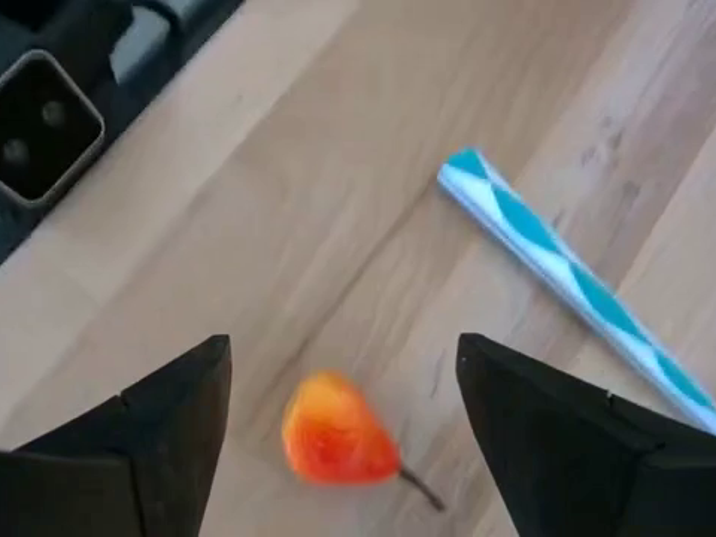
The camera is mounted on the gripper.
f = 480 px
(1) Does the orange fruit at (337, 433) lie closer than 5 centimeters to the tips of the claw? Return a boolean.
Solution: true
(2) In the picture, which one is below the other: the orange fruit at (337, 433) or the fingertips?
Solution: the orange fruit at (337, 433)
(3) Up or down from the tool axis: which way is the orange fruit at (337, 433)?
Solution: down
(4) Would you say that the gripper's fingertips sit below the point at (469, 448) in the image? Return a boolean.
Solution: false
